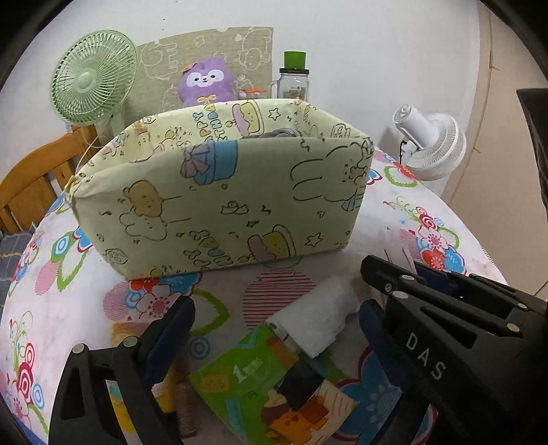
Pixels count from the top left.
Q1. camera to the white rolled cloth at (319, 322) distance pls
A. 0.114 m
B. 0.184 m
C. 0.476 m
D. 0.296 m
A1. A

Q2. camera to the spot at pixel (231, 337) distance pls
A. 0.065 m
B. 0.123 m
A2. B

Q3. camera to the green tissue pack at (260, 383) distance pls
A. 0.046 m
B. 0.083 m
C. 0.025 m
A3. B

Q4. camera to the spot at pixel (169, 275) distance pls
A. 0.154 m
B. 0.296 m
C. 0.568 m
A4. A

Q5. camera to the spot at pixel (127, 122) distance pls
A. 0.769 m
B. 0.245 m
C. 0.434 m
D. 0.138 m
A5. C

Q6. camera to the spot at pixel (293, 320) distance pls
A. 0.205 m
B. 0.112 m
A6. B

